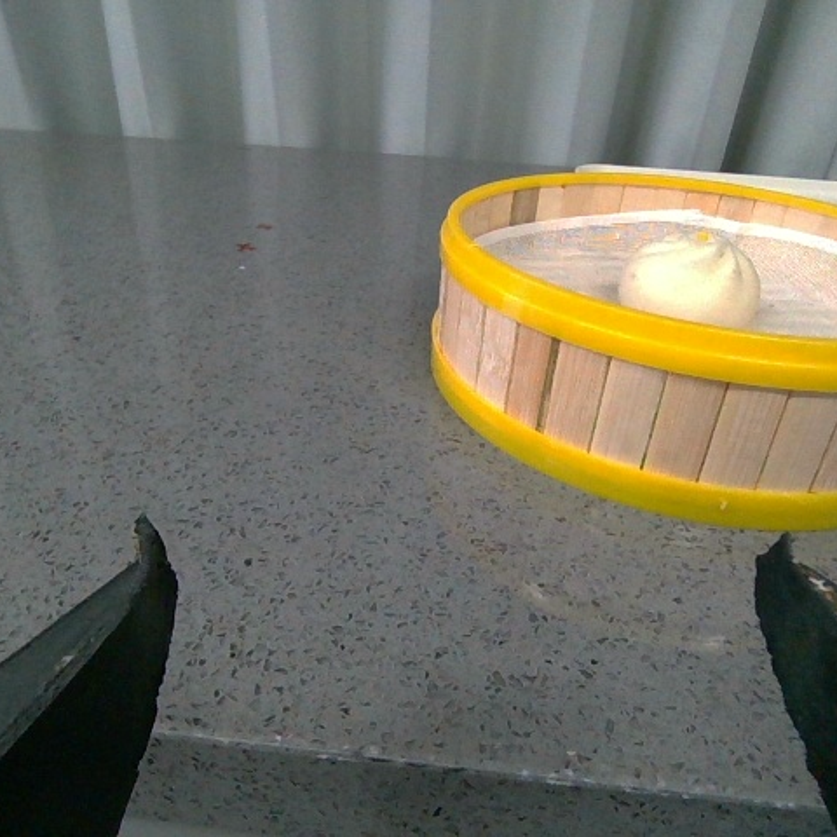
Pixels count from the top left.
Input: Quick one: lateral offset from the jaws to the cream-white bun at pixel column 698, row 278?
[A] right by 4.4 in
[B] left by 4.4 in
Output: [A]
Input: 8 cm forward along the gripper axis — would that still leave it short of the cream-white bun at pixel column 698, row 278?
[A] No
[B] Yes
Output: [B]
